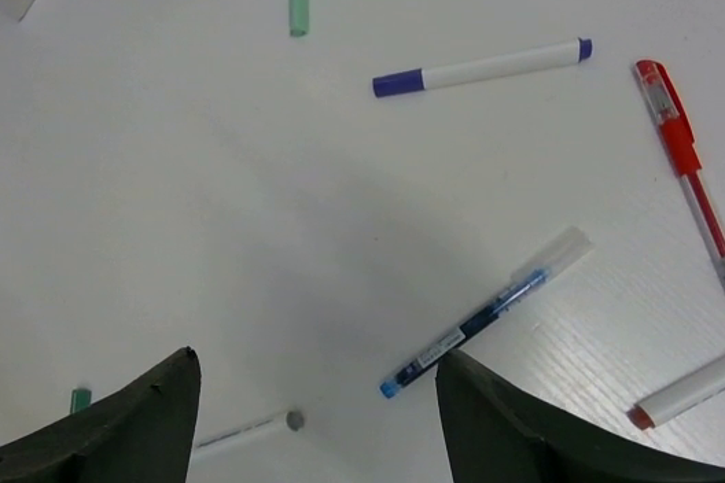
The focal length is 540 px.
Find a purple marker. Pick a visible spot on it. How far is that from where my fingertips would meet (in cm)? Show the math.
Where the fingertips would meet: pixel (318, 361), depth: about 14.9 cm
Purple marker: pixel (482, 66), depth: about 31.3 cm
Forward = object depth - fingertip depth = 31.3 - 14.9 = 16.4 cm
Right of the fingertips: about 9.2 cm
Down from the fingertips: about -14.7 cm
Total distance = sqrt(forward^2 + right^2 + down^2) = sqrt(16.4^2 + 9.2^2 + (-14.7)^2) = 23.9 cm
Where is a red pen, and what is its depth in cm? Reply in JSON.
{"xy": [696, 194], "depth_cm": 27.4}
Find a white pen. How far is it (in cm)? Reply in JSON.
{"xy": [243, 432], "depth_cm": 34.1}
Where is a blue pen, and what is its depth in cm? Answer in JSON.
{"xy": [482, 314], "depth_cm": 29.8}
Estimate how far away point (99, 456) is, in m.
0.082
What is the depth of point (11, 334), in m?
0.404
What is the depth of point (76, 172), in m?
0.399
